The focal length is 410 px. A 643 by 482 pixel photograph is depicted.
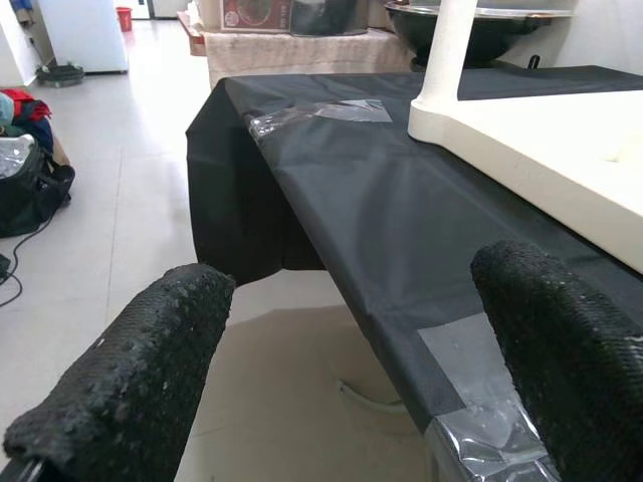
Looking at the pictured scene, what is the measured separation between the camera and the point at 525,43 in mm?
1011

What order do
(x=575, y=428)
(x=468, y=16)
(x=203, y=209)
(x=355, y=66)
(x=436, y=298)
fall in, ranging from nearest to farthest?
(x=575, y=428)
(x=436, y=298)
(x=468, y=16)
(x=203, y=209)
(x=355, y=66)

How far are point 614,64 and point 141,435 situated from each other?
113.7 cm

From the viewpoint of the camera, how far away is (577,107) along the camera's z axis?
18.10 inches

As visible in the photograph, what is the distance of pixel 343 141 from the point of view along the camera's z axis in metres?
0.437

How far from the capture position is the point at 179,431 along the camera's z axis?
0.246ft

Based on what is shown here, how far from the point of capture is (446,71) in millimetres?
434

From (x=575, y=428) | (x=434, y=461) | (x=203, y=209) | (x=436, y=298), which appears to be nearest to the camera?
(x=575, y=428)

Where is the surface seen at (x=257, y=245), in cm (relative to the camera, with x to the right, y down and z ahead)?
(-14.7, 0.5, 84.3)

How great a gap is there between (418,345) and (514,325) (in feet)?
0.434

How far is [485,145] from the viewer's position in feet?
1.258

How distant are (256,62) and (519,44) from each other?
67.5 centimetres

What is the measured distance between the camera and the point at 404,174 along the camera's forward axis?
378 millimetres

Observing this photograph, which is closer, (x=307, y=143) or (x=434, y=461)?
(x=434, y=461)

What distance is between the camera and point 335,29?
3.862 ft

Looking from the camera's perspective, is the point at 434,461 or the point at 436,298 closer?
the point at 434,461

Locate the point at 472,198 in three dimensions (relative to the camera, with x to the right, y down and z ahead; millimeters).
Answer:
(119, -37, 345)

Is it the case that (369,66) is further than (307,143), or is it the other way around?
(369,66)

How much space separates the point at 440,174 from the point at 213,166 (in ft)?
1.521

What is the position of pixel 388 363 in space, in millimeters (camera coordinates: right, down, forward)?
(29, 61, 210)

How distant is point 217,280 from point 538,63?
1095 millimetres

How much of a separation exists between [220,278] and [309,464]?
0.883 metres

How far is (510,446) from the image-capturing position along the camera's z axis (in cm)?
16.9
